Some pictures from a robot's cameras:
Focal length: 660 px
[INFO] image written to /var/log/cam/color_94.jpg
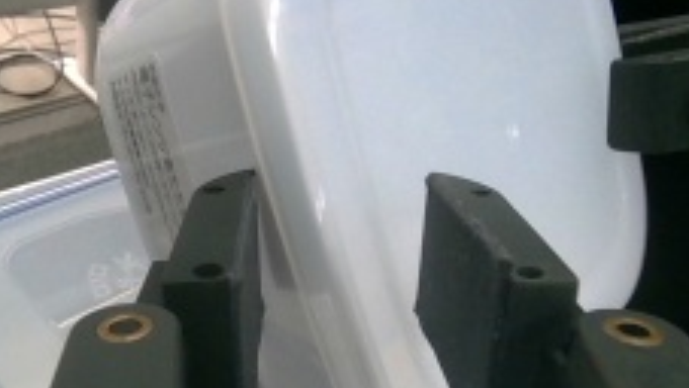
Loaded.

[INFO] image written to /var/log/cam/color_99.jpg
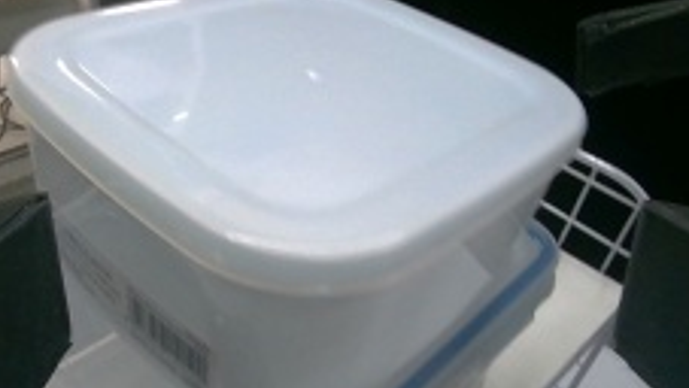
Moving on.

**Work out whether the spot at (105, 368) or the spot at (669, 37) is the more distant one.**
I'd go with the spot at (669, 37).

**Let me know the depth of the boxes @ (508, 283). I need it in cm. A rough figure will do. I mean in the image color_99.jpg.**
22 cm from the camera.

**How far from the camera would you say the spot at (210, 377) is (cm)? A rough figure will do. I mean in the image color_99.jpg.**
I'd estimate 15 cm.

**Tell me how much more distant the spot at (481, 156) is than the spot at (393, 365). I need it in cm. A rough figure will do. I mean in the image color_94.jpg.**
The spot at (481, 156) sits 4 cm further back.

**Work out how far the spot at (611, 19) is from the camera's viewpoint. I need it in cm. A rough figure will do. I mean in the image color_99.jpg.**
I'd estimate 23 cm.

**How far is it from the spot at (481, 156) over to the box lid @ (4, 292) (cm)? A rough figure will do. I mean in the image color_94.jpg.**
I'd say 13 cm.

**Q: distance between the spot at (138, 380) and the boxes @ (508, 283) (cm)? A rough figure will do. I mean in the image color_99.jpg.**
Straight line: 12 cm.

